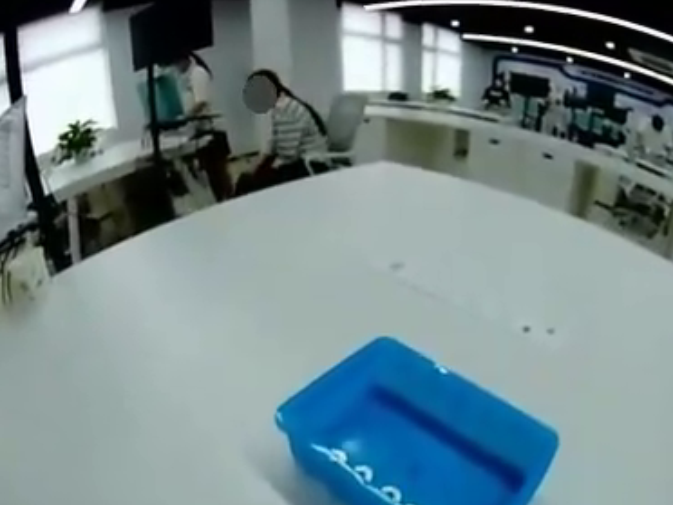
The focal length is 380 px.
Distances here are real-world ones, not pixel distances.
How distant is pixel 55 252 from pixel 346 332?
741 mm

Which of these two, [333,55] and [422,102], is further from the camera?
[422,102]

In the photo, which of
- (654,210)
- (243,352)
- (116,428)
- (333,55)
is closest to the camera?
(116,428)

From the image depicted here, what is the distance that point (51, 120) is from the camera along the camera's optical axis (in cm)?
290.3

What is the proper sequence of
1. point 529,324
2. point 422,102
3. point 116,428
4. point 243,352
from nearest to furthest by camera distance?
point 116,428 < point 243,352 < point 529,324 < point 422,102

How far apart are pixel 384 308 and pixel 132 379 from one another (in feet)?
0.941

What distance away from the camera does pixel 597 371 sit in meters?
0.331

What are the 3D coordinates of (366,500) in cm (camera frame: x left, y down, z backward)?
(-1.8, 14.6, -19.3)

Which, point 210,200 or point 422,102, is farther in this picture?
point 422,102

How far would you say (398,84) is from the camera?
215.26 inches

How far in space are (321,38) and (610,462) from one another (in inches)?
179.74

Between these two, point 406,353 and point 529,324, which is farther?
point 529,324

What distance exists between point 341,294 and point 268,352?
13.0cm

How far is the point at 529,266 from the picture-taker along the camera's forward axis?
0.544m

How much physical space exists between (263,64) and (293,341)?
4005mm

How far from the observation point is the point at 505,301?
45.2 cm

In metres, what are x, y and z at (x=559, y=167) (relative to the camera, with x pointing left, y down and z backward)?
(-1.360, -0.616, -2.077)

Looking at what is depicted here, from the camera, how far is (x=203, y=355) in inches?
14.35

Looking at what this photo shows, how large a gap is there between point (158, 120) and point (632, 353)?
1851mm

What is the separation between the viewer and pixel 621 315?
0.431m

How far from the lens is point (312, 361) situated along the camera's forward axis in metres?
0.356

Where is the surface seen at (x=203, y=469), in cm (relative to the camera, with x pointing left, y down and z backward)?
(10.3, 15.9, -24.3)

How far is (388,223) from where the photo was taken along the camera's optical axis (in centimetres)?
67.9
